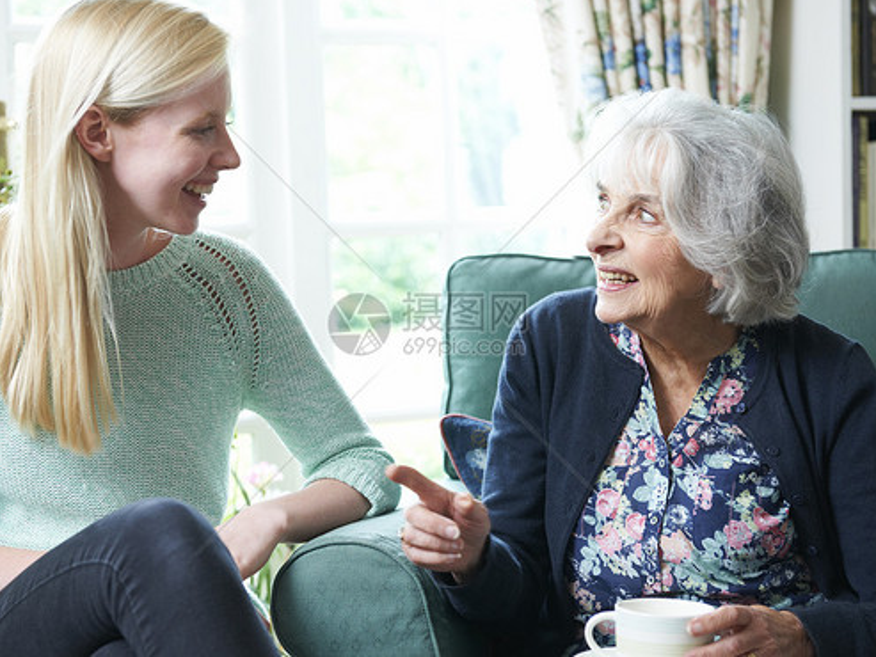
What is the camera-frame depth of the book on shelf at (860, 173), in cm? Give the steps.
Edge pixels: (860, 113), (860, 248)
Physical span parallel to the image plane ~ 31.8 cm
Span in pixels = 248 - 113 = 135 px
Focal length ~ 1040 px
Depth = focal length * physical span / span in pixels = 1040 * 31.8 / 135 = 245.0 cm
